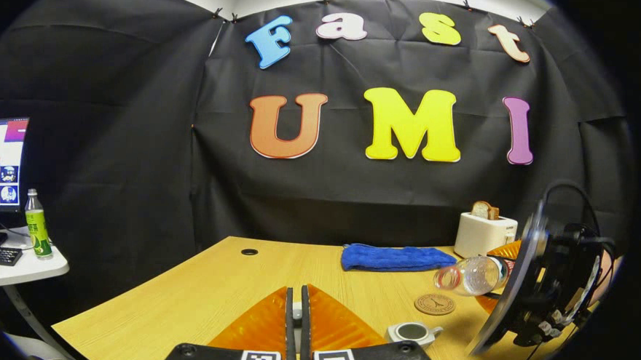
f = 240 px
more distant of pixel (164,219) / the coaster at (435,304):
pixel (164,219)
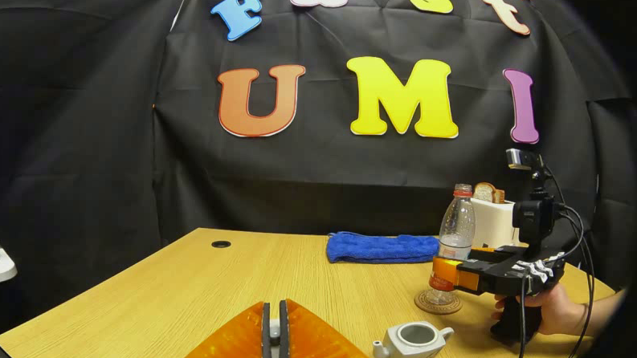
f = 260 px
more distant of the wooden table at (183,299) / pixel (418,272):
pixel (418,272)
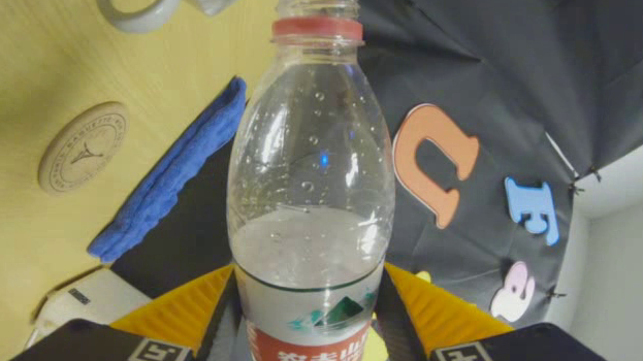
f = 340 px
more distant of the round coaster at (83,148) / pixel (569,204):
pixel (569,204)
